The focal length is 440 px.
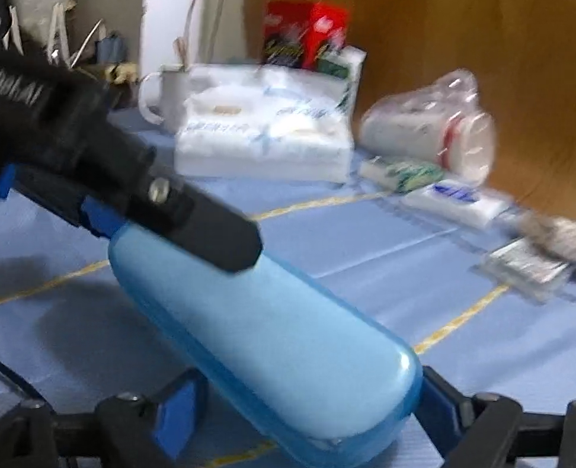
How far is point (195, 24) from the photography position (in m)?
0.840

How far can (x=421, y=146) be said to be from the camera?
46.6 cm

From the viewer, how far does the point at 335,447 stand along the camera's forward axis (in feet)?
0.353

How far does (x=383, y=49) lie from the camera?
0.588 metres

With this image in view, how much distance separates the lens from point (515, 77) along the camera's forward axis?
18.25 inches

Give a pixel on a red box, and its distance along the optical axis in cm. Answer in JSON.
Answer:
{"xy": [307, 32], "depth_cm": 52.1}

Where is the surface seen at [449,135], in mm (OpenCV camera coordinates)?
(170, -107, 441)

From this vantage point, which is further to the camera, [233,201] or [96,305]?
[233,201]

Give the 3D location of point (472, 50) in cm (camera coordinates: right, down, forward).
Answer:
(23.0, -23.8, 49.4)

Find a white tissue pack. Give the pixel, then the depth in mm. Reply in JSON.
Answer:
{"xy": [265, 139], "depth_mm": 375}

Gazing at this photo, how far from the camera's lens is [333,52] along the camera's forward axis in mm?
565

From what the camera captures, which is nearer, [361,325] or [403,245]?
[361,325]

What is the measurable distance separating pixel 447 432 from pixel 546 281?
210mm

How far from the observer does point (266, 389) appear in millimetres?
118

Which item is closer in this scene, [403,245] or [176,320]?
[176,320]

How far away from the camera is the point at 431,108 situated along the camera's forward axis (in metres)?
0.483

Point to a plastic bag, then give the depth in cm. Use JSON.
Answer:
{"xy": [431, 133], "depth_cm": 45.7}

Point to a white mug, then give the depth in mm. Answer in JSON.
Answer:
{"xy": [165, 95], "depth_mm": 522}

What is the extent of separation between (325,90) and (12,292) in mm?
317

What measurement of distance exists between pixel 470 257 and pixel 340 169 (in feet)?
0.483

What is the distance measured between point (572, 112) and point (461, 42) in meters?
0.168
